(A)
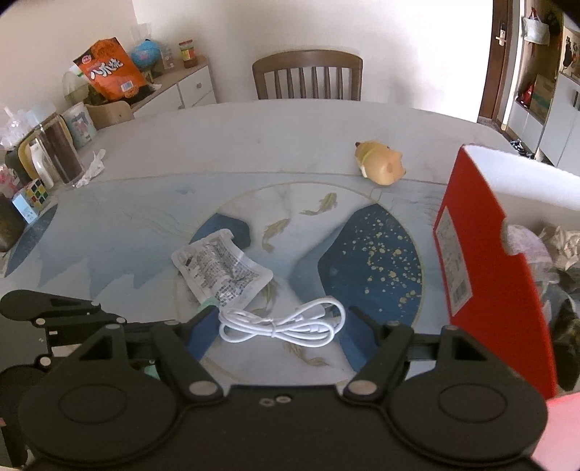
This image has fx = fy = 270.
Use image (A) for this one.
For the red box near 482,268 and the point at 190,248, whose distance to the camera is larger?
The point at 190,248
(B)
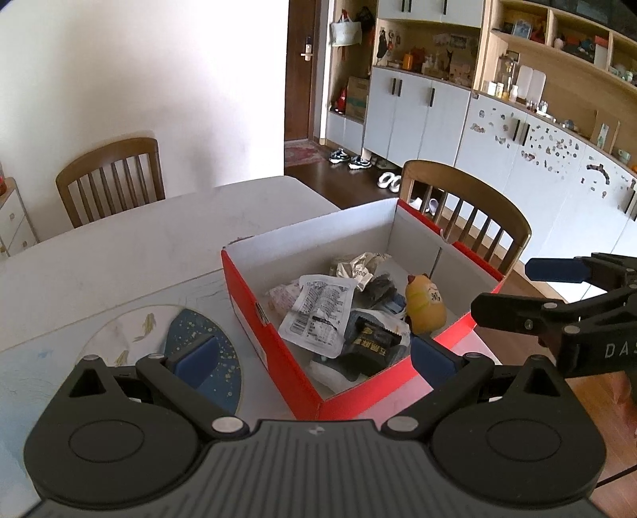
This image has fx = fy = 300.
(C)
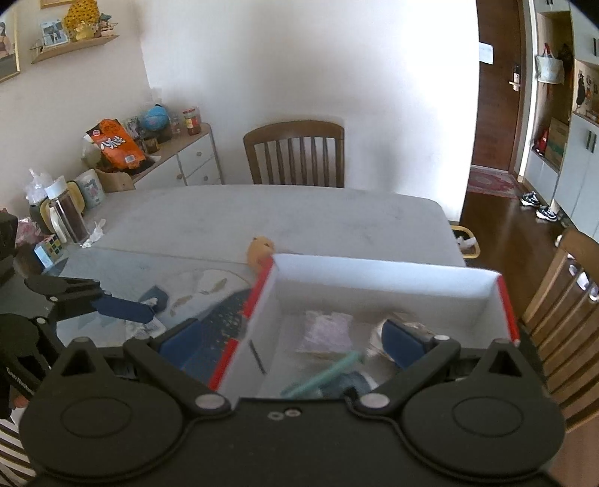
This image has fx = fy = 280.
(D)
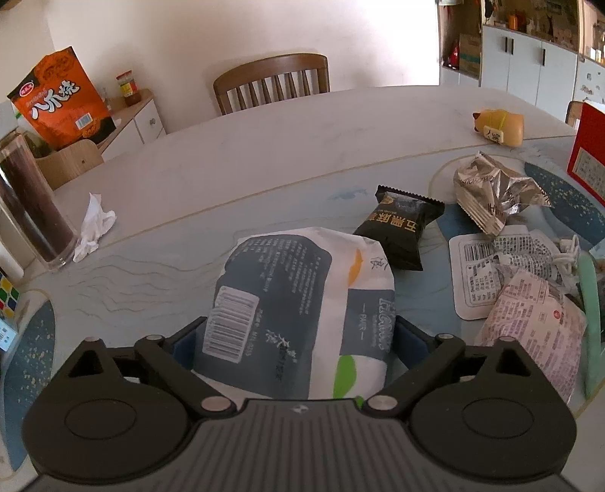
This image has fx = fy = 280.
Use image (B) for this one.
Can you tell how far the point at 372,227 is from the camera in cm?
46.4 cm
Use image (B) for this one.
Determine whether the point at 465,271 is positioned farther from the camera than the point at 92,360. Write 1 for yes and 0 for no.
1
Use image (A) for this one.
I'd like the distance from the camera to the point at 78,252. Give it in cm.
29.8 cm
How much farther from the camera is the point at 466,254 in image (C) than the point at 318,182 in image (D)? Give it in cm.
72.8 cm
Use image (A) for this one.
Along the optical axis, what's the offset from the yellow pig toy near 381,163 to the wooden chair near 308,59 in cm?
57.7 cm
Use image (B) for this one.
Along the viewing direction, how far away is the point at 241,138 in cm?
111.6 cm
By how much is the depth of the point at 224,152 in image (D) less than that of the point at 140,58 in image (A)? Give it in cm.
48.7 cm
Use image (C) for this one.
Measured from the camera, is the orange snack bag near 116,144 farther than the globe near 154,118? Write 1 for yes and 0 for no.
0
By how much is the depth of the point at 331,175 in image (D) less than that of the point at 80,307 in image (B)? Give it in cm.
12.7 cm
